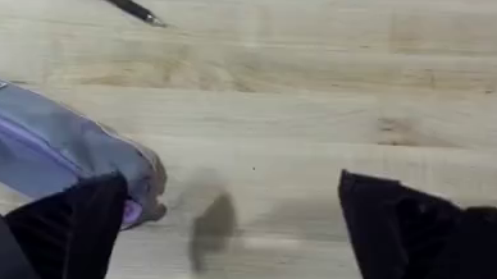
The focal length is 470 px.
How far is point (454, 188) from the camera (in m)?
0.43
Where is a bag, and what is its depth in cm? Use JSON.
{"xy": [24, 136], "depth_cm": 34.3}
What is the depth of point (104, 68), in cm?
45.6
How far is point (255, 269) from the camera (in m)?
0.42
